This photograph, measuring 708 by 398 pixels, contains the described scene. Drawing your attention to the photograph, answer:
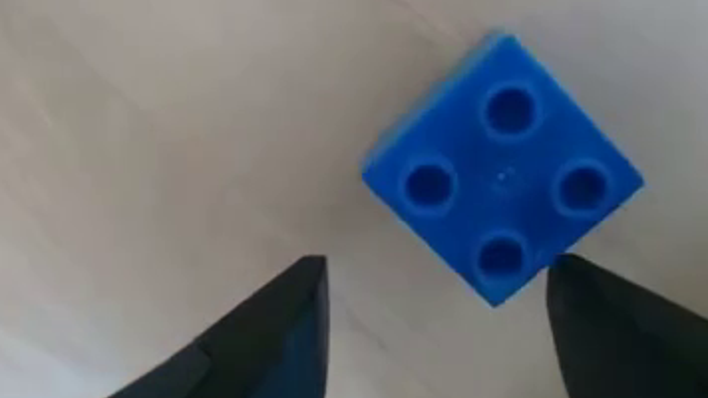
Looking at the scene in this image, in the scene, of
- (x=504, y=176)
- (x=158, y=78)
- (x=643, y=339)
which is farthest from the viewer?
(x=158, y=78)

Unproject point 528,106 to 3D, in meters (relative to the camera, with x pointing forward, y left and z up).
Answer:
(0.097, -0.027, 0.014)

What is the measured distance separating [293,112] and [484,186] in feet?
0.133

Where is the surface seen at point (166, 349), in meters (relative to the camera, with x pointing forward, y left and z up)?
(0.141, 0.040, -0.032)

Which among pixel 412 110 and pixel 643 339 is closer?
pixel 643 339

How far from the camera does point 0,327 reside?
0.143 m

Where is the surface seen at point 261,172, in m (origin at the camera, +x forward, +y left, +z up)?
(0.126, 0.018, 0.005)

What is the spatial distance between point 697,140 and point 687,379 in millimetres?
64

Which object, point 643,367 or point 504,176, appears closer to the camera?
point 643,367

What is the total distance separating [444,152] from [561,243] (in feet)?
0.079

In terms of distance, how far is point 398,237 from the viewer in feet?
0.416

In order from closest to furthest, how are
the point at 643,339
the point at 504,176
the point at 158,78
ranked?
the point at 643,339, the point at 504,176, the point at 158,78

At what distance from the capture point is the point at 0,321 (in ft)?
0.467

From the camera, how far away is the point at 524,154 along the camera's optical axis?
9.9 cm

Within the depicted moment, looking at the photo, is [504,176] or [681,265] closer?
[504,176]

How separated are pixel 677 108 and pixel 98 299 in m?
0.121

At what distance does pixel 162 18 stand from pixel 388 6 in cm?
4.2

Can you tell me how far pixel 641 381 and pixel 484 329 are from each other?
0.057 m

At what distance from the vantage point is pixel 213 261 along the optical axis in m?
0.133

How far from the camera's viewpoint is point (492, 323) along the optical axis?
131mm

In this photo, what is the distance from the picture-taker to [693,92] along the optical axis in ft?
0.368

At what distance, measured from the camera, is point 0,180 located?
13.2 cm

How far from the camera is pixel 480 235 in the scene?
4.03 inches
